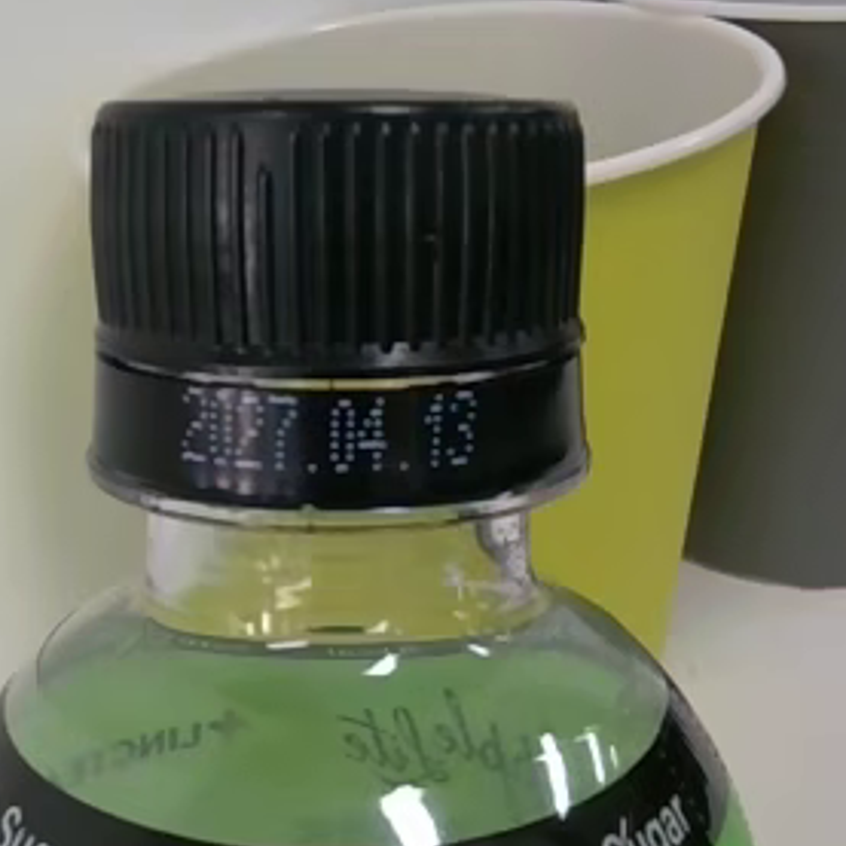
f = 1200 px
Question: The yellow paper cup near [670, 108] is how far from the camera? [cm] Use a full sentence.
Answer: The yellow paper cup near [670, 108] is at a depth of 38.6 cm.

